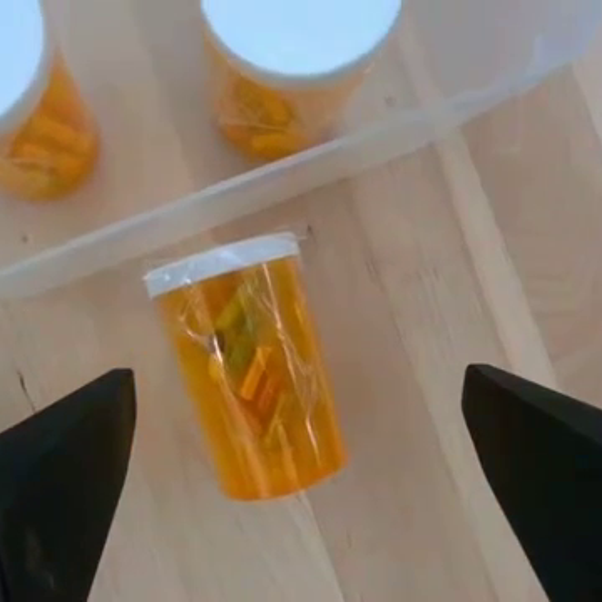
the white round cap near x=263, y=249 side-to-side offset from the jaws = Left 0.8 cm
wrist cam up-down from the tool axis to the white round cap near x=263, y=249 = Up 1.8 cm
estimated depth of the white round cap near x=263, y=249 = 14.2 cm
